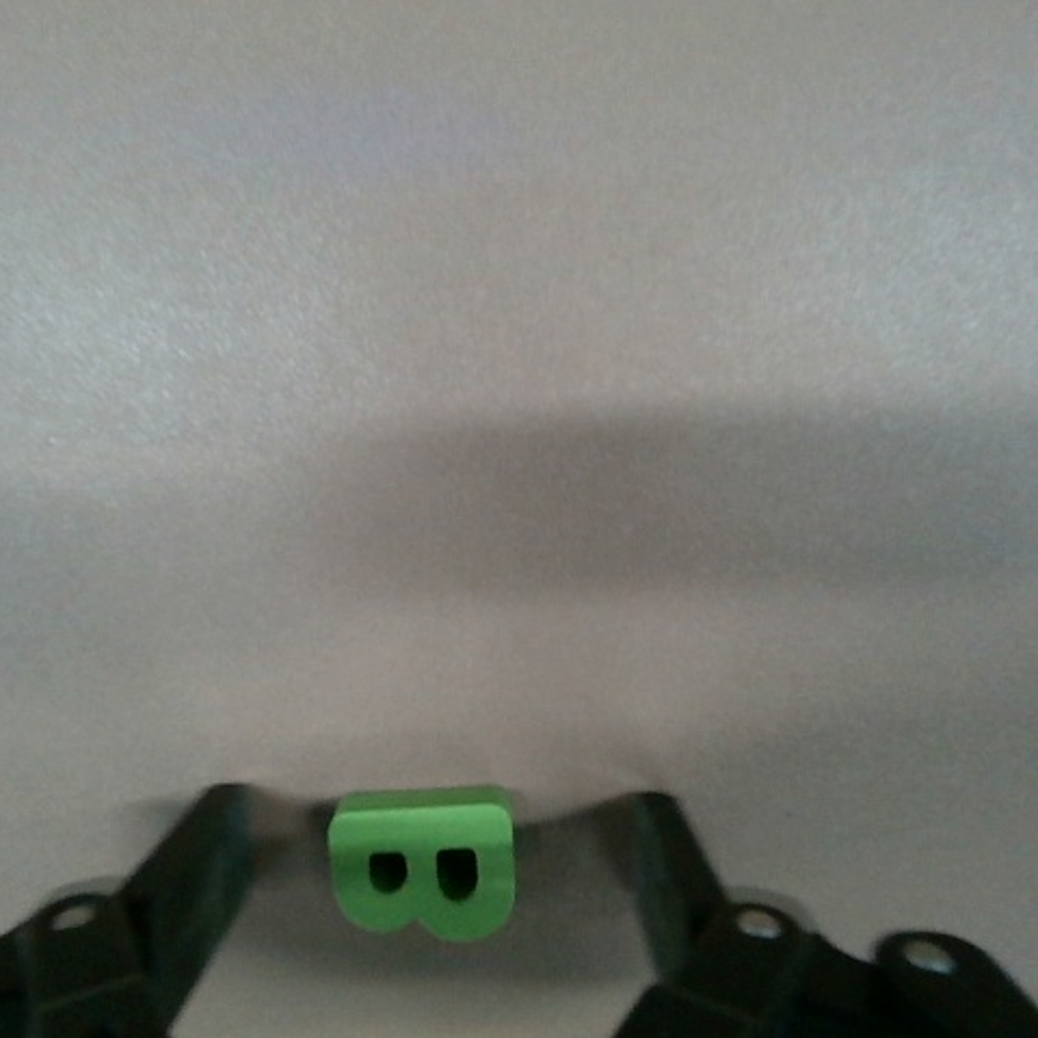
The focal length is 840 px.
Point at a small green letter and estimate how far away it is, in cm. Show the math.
Position in the image: (422, 855)
Edges: (331, 863), (513, 863)
Apparent size = 513 - 331 = 182 px
Real size ~ 3.0 cm
Distance = focal length * real size / apparent size = 840 * 3.0 / 182 = 13.8 cm
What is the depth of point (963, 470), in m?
0.139
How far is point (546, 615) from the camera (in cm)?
14.2
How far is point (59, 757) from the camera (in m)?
0.146
